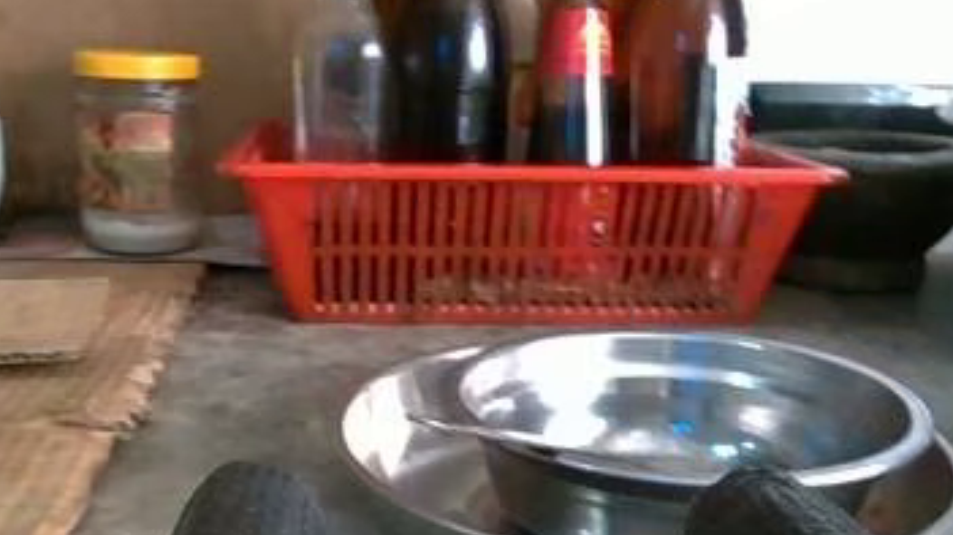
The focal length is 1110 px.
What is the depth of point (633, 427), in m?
0.374
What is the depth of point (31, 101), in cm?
71.5
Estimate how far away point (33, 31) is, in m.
0.700
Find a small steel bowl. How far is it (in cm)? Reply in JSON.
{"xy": [674, 408], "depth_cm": 37.6}
